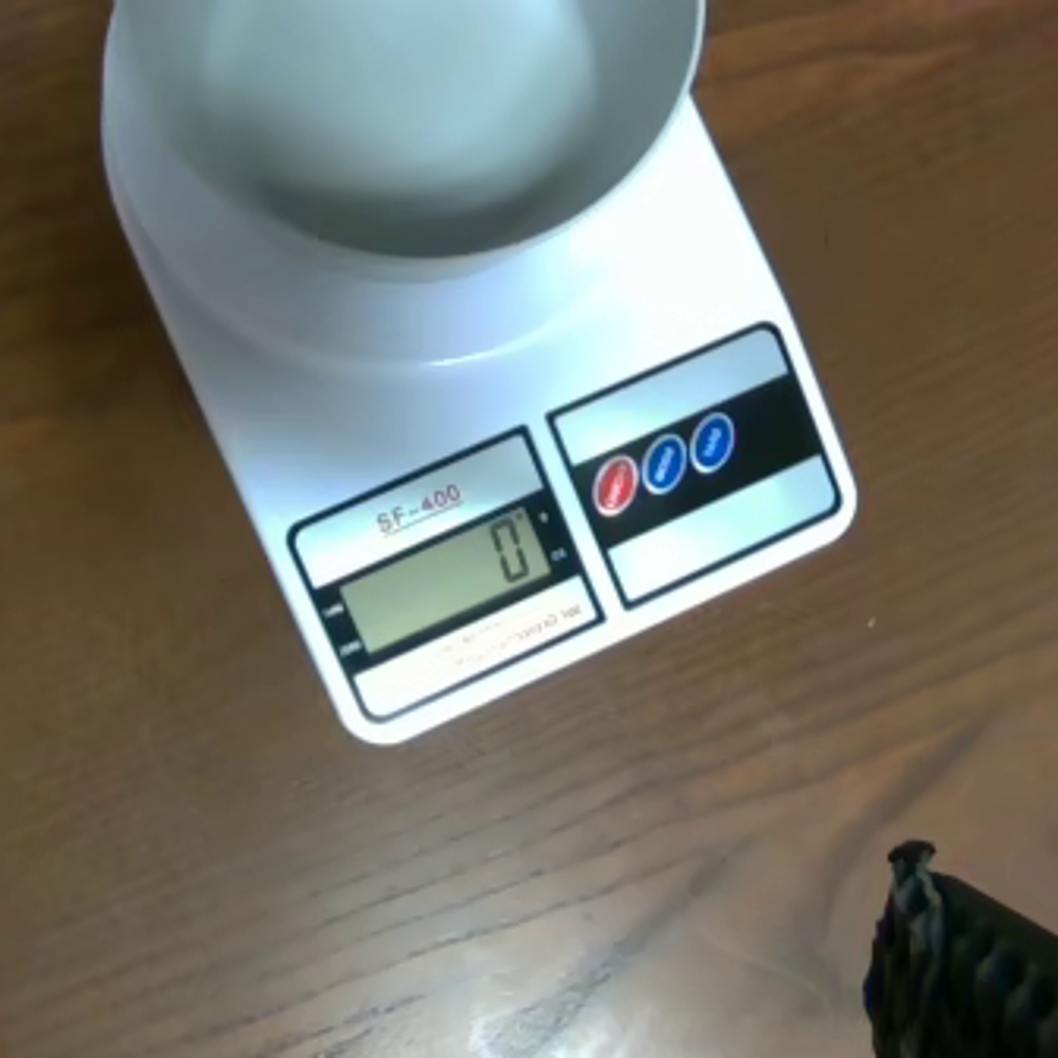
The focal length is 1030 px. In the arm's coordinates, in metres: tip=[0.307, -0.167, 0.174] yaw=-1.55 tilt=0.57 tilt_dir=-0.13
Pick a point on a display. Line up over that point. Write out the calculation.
Display: at (486, 562)
Spot straight below the gripper: (357, 762)
Error right in the picture ≈ 0.032 m
Error up in the picture ≈ 0.052 m
Picture right, in the arm's axes = (cos(yaw), sin(yaw)) = (cos(-1.55), sin(-1.55)) = (0.021, -1.000)
Picture up, in the arm's axes = (-sin(yaw), cos(yaw)) = (1.000, 0.021)
Move = error right * picture right + error up * picture up = 0.032 * (0.021, -1.000) + 0.052 * (1.000, 0.021) = (0.053, -0.031) m
Target = tip + move = (0.307, -0.167) + (0.053, -0.031) = (0.360, -0.198) m
Length of the move = sqrt(0.053^2 + (-0.031)^2) = 0.061 m
Lined up already (within 0.02 m)? 0.061 >= 0.02, so no
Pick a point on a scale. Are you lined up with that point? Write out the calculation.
Scale: at (527, 439)
Spot straight below the gripper: (357, 762)
Error right in the picture ≈ 0.042 m
Error up in the picture ≈ 0.084 m
Picture right, in the arm's axes = (cos(yaw), sin(yaw)) = (cos(-1.55), sin(-1.55)) = (0.021, -1.000)
Picture up, in the arm's axes = (-sin(yaw), cos(yaw)) = (1.000, 0.021)
Move = error right * picture right + error up * picture up = 0.042 * (0.021, -1.000) + 0.084 * (1.000, 0.021) = (0.085, -0.040) m
Target = tip + move = (0.307, -0.167) + (0.085, -0.040) = (0.392, -0.207) m
Length of the move = sqrt(0.085^2 + (-0.040)^2) = 0.094 m
Lined up (within 0.02 m)? 0.094 >= 0.02, so no
